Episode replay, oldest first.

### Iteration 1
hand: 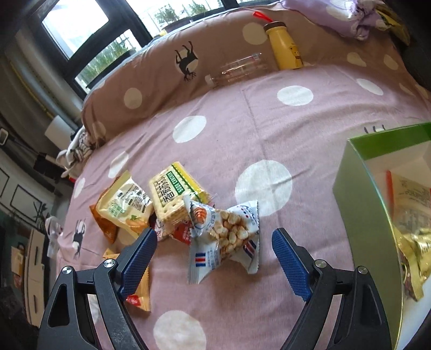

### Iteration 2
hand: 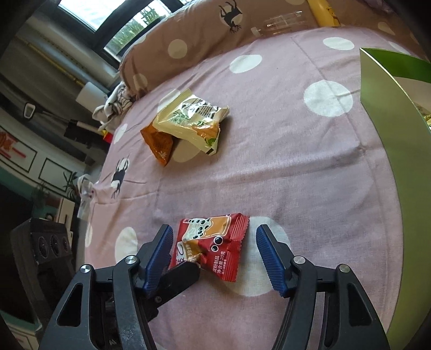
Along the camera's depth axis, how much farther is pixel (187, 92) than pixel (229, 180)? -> Roughly 46mm farther from the camera.
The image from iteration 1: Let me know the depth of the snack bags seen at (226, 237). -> Its depth is about 122mm.
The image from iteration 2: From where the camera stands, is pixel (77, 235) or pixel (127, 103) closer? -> Closer: pixel (127, 103)
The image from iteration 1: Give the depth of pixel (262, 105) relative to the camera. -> About 253mm.
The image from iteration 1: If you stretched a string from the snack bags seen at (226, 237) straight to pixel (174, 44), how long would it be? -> Close to 479mm.
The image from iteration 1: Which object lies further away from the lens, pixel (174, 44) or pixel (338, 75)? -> Pixel (174, 44) is farther.
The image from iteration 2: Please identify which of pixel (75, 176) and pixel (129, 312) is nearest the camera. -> Pretty sure it's pixel (129, 312).
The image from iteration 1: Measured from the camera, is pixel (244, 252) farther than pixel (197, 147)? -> No
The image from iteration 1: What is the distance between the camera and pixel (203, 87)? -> I'd say 386mm.
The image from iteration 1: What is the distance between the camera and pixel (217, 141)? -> Pixel (217, 141) sits about 247mm away.
